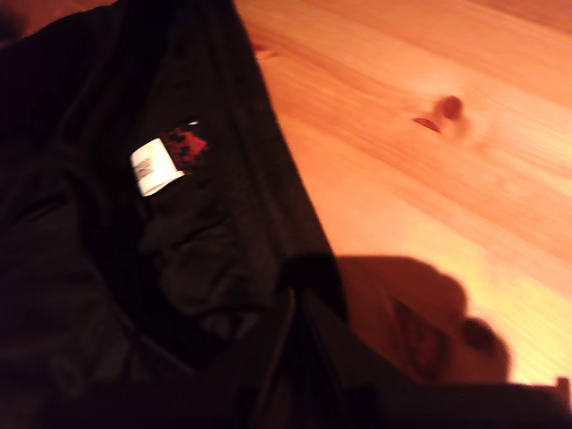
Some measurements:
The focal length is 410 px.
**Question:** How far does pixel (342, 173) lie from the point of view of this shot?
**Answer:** about 10.0 inches

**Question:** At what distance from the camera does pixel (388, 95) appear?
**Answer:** about 10.5 inches

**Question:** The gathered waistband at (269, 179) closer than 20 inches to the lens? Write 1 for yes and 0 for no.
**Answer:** 1

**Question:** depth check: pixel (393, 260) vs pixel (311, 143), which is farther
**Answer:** pixel (311, 143)

